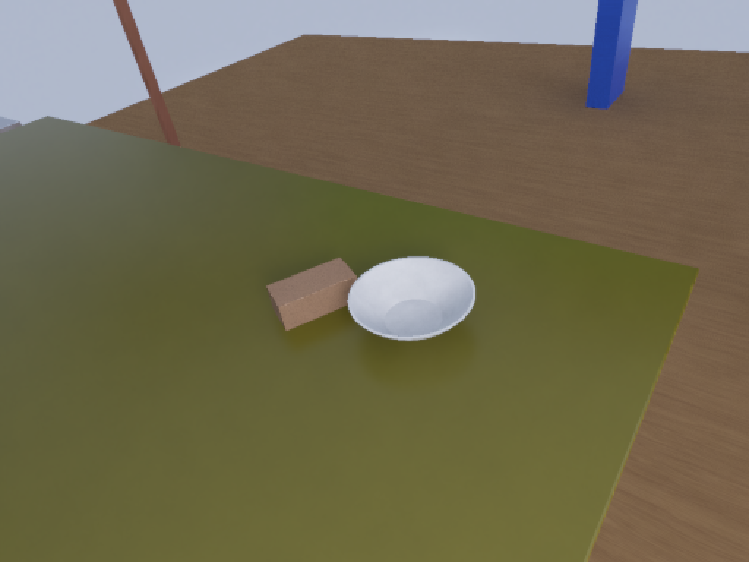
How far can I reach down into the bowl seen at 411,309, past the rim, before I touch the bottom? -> Approx. 0.044 m
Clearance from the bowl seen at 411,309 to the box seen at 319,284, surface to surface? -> Approx. 0.009 m
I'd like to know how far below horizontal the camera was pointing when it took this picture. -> Approx. 37°
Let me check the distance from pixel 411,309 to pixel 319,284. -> Approx. 0.137 m
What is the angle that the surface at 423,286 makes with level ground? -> Approx. 44°
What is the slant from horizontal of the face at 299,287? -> Approx. 0°
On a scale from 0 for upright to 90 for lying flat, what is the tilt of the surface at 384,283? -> Approx. 44°
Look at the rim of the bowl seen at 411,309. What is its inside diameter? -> Approx. 0.165 m
